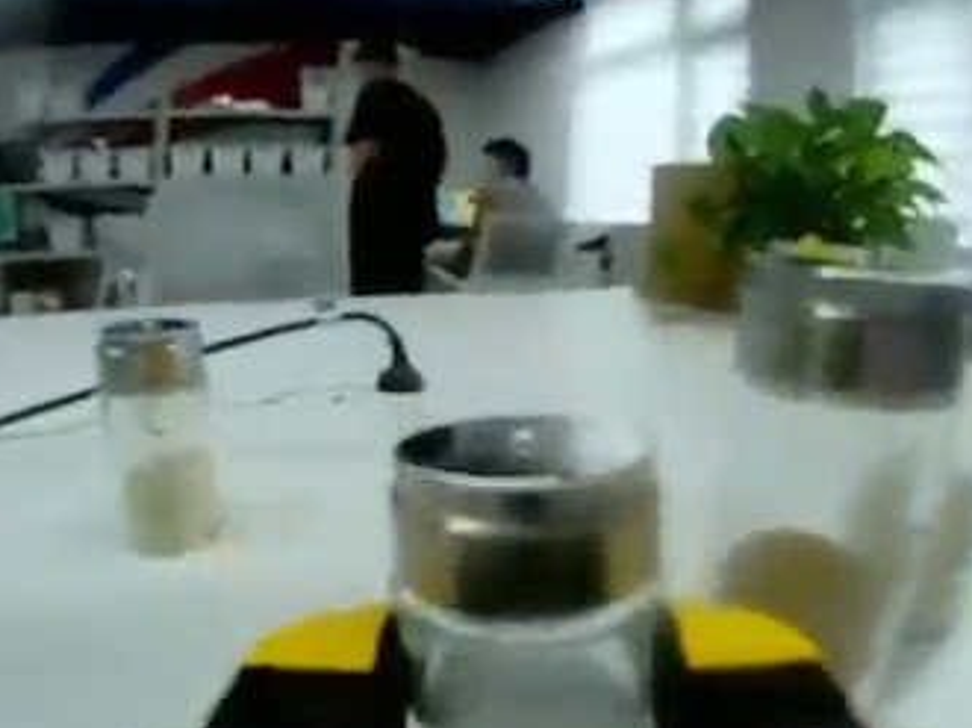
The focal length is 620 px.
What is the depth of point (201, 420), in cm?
21.2
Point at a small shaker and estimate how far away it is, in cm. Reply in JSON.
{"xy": [525, 588], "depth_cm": 8.0}
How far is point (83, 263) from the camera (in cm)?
391.6
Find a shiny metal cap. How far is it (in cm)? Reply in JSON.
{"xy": [525, 520], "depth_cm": 8.0}
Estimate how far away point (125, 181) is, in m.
3.929
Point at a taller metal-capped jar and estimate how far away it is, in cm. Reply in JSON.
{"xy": [852, 358], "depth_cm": 10.4}
